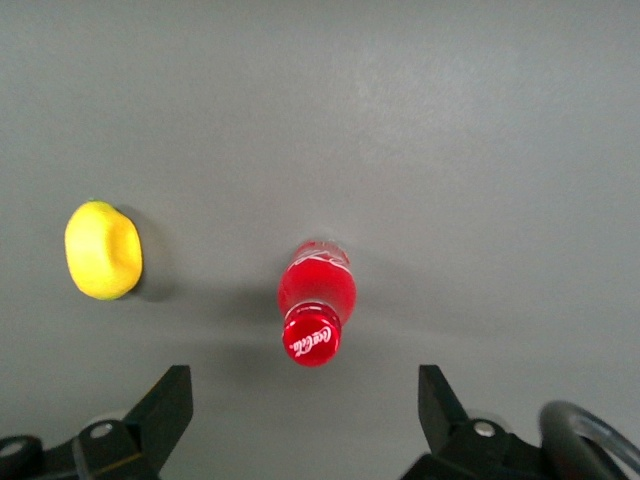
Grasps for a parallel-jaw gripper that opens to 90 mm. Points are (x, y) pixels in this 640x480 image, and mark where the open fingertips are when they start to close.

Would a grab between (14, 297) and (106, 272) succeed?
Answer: No

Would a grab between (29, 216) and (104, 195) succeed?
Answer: No

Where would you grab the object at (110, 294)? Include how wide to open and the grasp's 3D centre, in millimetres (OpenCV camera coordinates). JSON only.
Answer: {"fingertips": [[63, 252], [153, 245]], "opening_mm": 80, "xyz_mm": [-188, 8, 333]}

